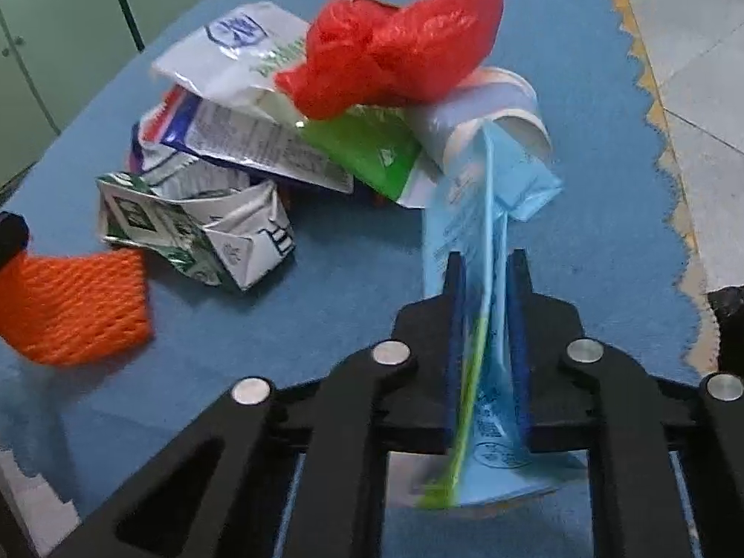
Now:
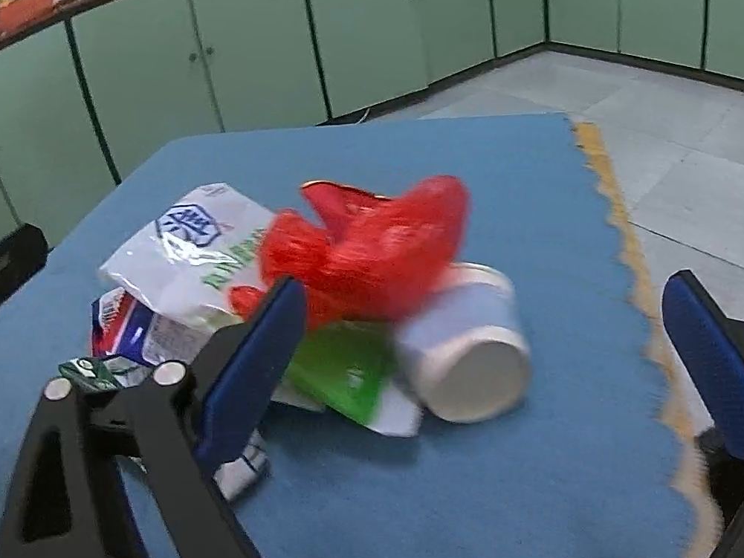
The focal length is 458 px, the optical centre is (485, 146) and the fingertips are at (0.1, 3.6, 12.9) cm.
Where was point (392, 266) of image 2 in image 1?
[431, 47]
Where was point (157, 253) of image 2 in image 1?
[207, 52]
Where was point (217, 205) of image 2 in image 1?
[263, 17]
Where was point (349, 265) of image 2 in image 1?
[393, 42]
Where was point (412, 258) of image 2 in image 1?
[449, 43]
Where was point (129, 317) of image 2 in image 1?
[174, 113]
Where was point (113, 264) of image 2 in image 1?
[165, 62]
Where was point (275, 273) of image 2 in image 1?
[323, 51]
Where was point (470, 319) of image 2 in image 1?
[496, 105]
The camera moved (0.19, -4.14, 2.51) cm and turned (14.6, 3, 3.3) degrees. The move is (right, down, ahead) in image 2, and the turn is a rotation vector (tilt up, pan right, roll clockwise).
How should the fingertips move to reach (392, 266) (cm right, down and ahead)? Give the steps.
Same point in image 1: (431, 47)
Lens distortion: too large to triangulate
Depth by eye: about 18.6 cm
Right of the camera: about -3.9 cm
Down from the camera: about 5.1 cm
Offset = (right, down, depth) - fingertips = (-3.9, 5.1, 18.6) - (0.1, 3.6, 12.9) = (-4.0, 1.5, 5.7) cm
Between the fingers? no
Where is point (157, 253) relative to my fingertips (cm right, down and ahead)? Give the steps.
Same point in image 1: (207, 52)
Lens distortion: too large to triangulate
Depth by eye: about 17.6 cm
Right of the camera: about -16.0 cm
Down from the camera: about 5.2 cm
Offset = (right, down, depth) - fingertips = (-16.0, 5.2, 17.6) - (0.1, 3.6, 12.9) = (-16.1, 1.6, 4.7) cm
Between the fingers? no
